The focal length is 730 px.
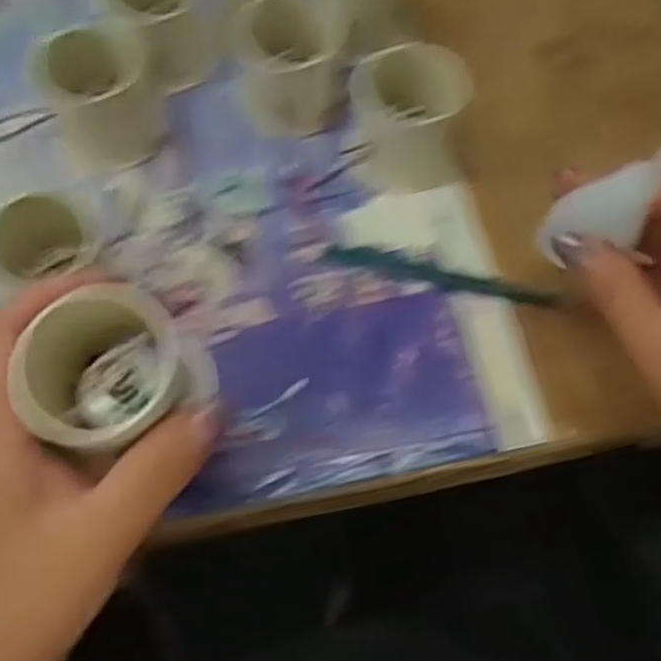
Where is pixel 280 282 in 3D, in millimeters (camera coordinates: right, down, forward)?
(-25, -24, 370)

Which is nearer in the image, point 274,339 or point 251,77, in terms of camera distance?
point 274,339

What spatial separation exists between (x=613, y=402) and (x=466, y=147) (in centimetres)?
16.0

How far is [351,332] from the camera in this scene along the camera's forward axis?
0.360 m

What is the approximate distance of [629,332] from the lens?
278 mm

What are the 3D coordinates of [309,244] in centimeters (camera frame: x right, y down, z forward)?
(-1.1, -4.5, 38.0)

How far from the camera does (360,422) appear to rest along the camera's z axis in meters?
0.340

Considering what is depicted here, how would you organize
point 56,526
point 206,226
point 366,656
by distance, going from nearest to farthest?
point 56,526 → point 366,656 → point 206,226

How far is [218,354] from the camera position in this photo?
34.6cm

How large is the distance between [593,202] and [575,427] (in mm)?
114

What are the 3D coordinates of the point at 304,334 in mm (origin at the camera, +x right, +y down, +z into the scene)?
(-13, 2, 358)

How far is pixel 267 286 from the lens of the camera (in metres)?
0.369

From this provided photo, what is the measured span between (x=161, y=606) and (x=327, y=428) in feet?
0.344

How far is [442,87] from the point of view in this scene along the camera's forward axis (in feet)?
1.175

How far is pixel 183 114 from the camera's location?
0.406m

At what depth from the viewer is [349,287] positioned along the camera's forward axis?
0.370 metres

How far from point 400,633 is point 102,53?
12.72 inches

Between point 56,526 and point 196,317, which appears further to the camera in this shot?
point 196,317

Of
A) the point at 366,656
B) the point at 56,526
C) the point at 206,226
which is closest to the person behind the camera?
the point at 56,526

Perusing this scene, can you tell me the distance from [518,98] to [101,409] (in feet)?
1.002

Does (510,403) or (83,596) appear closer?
(83,596)

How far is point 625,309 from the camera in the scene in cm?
27.8

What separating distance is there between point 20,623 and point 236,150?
260 mm
